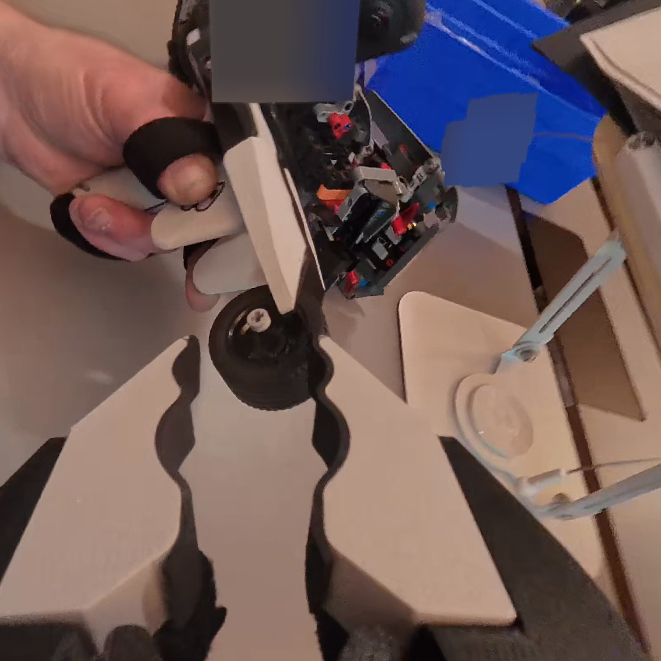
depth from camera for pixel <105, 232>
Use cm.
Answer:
About 21.4 cm.
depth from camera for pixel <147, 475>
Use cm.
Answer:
About 7.7 cm.
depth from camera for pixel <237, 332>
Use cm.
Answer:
About 16.4 cm.
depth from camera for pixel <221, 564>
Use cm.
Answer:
About 23.8 cm.
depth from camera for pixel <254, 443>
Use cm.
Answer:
About 28.6 cm.
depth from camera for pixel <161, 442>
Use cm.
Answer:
About 8.7 cm.
